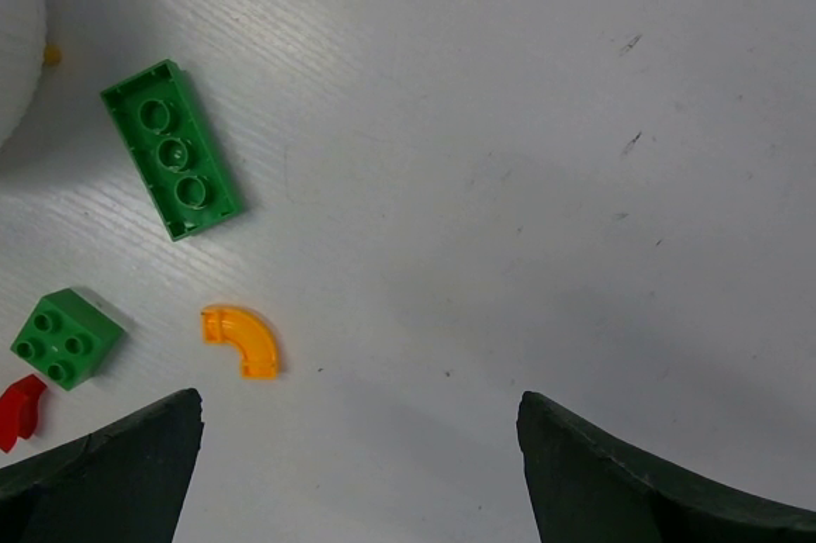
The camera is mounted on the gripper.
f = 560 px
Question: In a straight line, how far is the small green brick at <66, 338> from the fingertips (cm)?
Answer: ~15.6 centimeters

